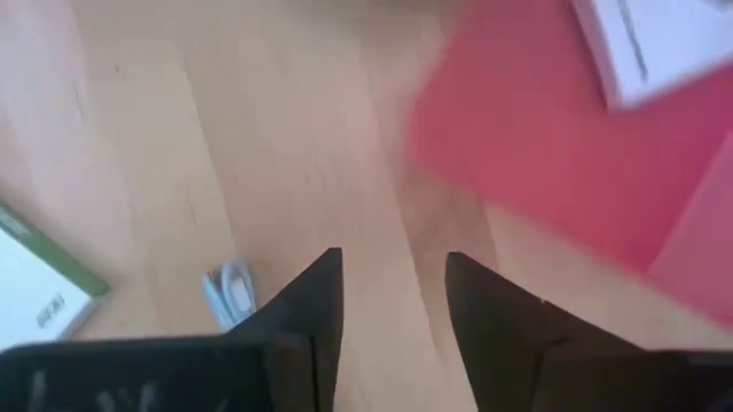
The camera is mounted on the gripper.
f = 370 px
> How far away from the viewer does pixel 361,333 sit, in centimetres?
About 21.3 centimetres.
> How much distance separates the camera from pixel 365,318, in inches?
Maybe 8.4 inches.
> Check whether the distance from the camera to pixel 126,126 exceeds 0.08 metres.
Yes
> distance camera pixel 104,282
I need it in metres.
Around 0.200 metres.
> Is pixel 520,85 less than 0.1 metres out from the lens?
No
